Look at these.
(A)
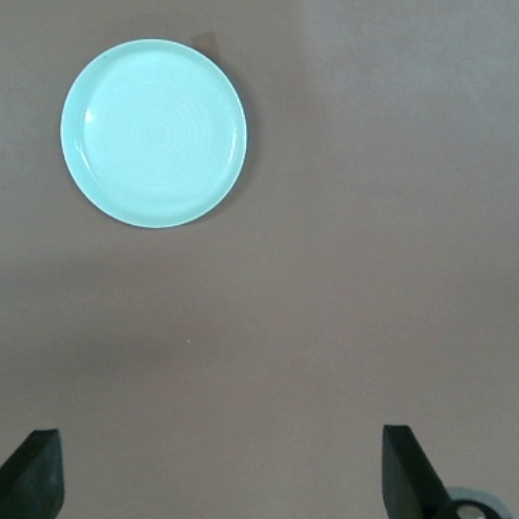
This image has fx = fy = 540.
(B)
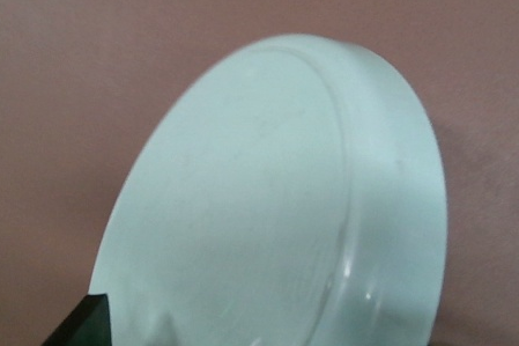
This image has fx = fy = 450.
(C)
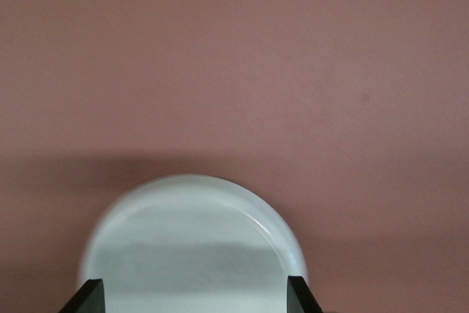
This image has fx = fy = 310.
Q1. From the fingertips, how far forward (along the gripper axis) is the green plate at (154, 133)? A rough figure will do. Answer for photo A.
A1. Approx. 0.40 meters.

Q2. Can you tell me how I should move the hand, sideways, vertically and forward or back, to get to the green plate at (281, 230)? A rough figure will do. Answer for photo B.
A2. That's 0.01 meters right, 0.04 meters up and 0.03 meters back.

